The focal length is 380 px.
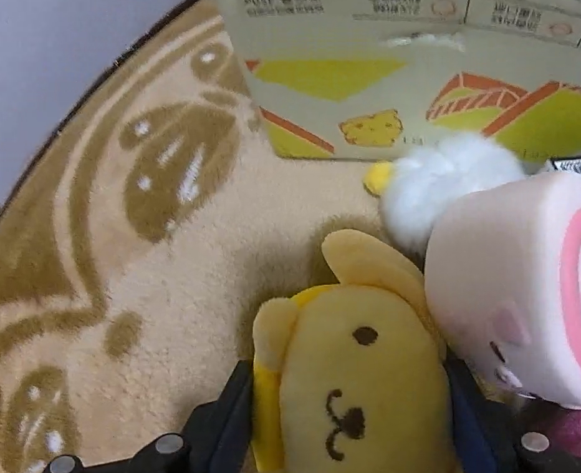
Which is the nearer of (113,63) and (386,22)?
(386,22)

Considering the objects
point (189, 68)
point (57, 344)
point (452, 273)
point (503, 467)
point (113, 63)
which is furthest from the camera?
point (113, 63)

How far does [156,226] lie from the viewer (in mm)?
208

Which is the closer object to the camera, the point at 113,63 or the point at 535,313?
the point at 535,313

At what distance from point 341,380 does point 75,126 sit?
0.299m

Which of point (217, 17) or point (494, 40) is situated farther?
point (217, 17)

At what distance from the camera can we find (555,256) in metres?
0.069

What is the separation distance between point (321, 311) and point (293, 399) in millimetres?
26

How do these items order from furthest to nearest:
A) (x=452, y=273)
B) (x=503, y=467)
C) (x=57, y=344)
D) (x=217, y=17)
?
(x=217, y=17) → (x=57, y=344) → (x=452, y=273) → (x=503, y=467)

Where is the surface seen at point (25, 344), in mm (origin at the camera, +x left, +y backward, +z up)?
(170, -194, -61)

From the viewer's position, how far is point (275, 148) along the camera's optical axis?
0.615 ft

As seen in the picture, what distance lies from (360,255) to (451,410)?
55 millimetres

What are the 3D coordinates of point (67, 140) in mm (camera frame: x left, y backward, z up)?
(185, -271, 80)

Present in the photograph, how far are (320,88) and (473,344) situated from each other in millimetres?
108

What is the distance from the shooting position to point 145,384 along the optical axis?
153 mm

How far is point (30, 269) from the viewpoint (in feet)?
0.711

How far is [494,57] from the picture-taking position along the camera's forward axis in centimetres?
10.8

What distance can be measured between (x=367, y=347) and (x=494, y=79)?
104 millimetres

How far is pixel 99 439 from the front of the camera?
146mm

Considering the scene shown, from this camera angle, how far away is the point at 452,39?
106mm

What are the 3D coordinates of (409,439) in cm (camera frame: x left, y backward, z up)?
(-2.9, -8.4, -5.1)

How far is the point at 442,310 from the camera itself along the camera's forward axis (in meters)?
0.101

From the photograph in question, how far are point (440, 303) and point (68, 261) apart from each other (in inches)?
8.44
